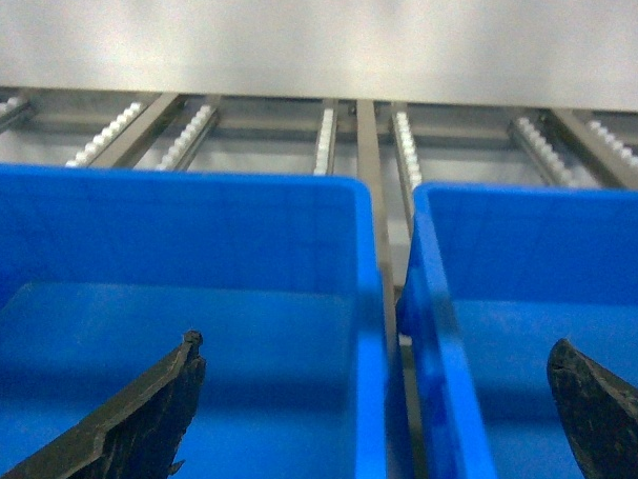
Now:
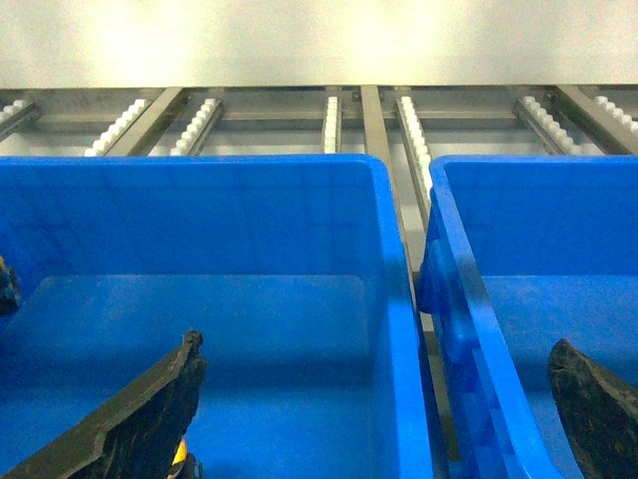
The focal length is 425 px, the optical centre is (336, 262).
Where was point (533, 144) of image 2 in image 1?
[525, 165]
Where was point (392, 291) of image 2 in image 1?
[364, 322]
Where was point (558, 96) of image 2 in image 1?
[551, 119]
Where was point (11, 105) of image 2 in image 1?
[5, 103]
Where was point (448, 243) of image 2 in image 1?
[424, 273]
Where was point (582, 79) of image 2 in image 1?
[578, 103]
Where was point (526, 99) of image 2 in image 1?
[520, 121]
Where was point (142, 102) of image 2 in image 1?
[137, 106]
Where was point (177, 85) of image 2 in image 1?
[173, 91]
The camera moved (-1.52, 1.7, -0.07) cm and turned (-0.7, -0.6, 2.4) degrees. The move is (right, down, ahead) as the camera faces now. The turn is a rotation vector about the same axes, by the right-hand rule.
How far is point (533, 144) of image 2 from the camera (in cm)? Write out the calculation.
Same point in image 1: (525, 165)
Lens distortion: small
With the camera's turn undone = (525, 165) rotated by (0.7, 0.6, -2.4) degrees = (527, 151)
Disparity in y = 151 - 144 = 7 px, too small to triangulate
Estimated depth ~ 100.9 cm
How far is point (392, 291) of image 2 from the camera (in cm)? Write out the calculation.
Same point in image 1: (364, 322)
Lens distortion: small
With the camera's turn undone = (364, 322) rotated by (0.7, 0.6, -2.4) degrees = (371, 315)
Disparity in y = 315 - 291 = 24 px
Pixels from centre = 315 - 262 = 53 px
Depth = (focal length * move down - pixels from centre * move ahead) / disparity = (425 * 1.7 - 53 * (-0.07)) / 24 = (722.5 - (-3.71)) / 24 = 726.21 / 24 = 30.3 cm
